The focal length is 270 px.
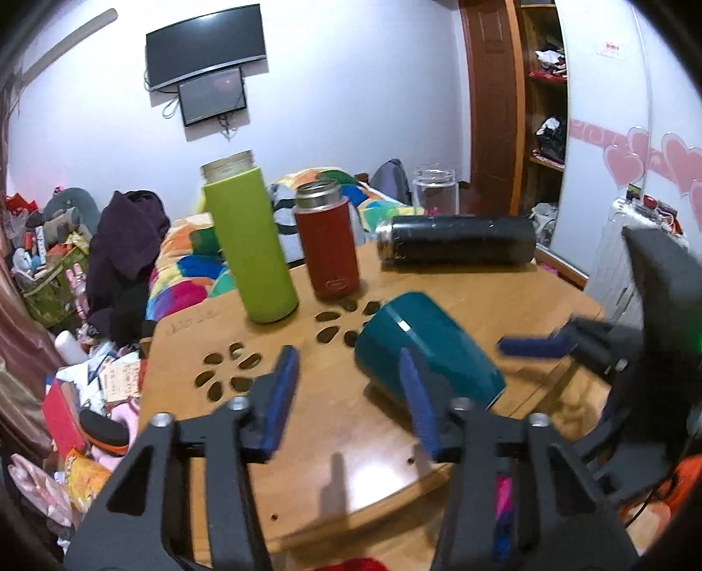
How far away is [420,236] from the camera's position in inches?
12.40

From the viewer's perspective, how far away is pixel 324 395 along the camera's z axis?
0.205 meters

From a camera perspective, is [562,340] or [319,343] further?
[319,343]

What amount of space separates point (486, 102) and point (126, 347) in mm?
2798

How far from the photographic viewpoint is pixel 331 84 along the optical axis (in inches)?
57.98

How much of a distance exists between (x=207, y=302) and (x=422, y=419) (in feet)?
1.174

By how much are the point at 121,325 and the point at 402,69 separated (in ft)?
7.598

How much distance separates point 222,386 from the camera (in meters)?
0.223

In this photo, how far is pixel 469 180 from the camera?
2.396 meters

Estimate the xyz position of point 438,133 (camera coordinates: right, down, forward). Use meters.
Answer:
(0.762, -1.324, 2.032)

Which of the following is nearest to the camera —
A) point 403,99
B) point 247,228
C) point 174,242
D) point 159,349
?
point 247,228

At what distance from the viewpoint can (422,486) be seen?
0.435 feet

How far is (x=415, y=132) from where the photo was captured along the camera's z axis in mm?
1939

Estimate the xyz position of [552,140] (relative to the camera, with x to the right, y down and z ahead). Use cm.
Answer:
(115.4, -82.4, 106.6)

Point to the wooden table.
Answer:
(333, 474)

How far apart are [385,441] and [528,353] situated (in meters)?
0.122

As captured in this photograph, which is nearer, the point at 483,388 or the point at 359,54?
the point at 483,388

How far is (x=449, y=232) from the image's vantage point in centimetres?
30.9
